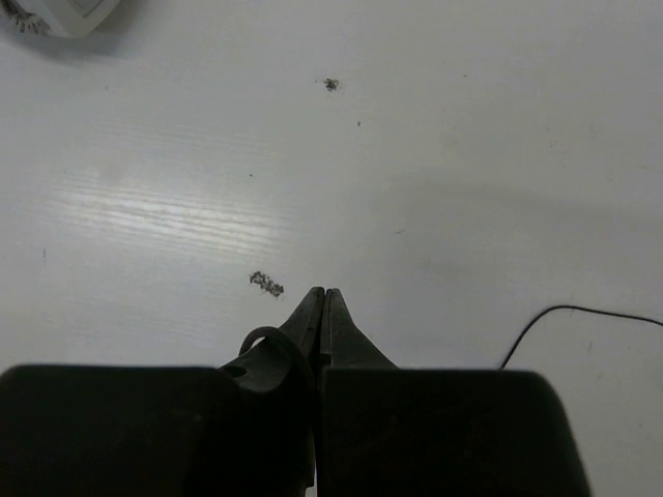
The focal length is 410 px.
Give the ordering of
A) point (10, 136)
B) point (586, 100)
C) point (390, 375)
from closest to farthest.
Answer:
point (390, 375)
point (10, 136)
point (586, 100)

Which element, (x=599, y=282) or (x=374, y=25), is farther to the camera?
(x=599, y=282)

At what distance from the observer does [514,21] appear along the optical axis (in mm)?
332

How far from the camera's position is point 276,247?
1.075 ft

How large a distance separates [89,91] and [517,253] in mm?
367

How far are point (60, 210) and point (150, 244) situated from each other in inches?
2.88

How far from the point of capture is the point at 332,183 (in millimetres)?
328

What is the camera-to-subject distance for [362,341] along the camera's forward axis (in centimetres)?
9.5

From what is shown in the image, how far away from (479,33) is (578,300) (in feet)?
0.792

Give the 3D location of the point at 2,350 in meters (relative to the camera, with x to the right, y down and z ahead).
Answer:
(-0.265, 0.082, 0.315)

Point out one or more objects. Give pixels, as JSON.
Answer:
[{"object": "long thin black cable", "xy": [565, 307]}]

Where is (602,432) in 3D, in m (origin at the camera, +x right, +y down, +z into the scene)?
(0.234, 0.167, 0.359)

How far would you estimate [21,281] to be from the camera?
314 mm

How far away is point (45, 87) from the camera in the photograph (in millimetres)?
307

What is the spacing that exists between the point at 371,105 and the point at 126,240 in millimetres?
222

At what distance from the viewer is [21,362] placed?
1.041 ft

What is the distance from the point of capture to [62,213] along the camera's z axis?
31.3 centimetres

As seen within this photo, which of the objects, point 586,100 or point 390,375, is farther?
point 586,100
